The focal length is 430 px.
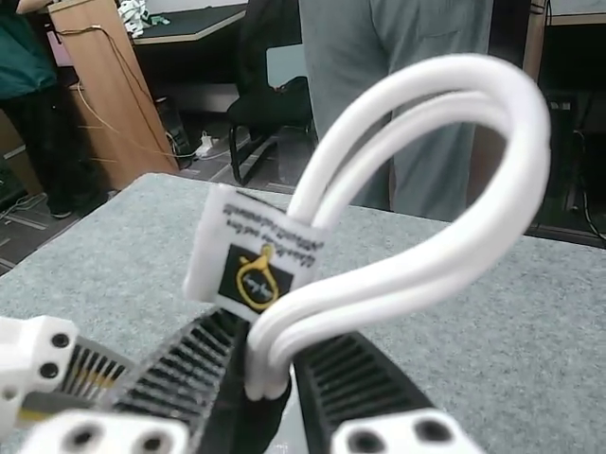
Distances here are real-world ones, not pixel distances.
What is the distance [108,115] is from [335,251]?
1603 mm

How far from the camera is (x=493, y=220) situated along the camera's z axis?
3.18 inches

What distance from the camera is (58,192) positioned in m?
1.957

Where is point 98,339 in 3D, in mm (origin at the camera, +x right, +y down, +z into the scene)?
(-226, 134, 493)

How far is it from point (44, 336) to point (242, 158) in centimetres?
191.2

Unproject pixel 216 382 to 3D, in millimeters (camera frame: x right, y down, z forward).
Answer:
(-17, 35, 93)

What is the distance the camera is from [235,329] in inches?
4.27

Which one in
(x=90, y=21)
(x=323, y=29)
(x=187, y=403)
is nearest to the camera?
(x=187, y=403)

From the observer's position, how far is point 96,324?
0.512 meters

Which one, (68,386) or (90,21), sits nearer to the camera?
(68,386)

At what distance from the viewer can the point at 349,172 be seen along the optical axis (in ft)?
0.340

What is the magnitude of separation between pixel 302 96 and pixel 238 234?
66.25 inches

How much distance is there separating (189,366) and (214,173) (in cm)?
203.5

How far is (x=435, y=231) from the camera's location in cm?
53.7

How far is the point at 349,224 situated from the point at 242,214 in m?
0.477

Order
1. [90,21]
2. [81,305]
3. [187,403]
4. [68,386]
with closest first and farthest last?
[187,403] → [68,386] → [81,305] → [90,21]

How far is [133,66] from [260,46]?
0.553m

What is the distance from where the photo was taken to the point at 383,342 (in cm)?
42.2

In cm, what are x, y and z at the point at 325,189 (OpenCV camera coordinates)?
(0.7, -0.8, 10.6)

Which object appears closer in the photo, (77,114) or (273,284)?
(273,284)

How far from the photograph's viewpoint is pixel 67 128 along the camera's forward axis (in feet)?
6.148

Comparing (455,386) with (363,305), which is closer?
(363,305)

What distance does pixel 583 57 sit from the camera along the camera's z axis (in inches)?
46.14
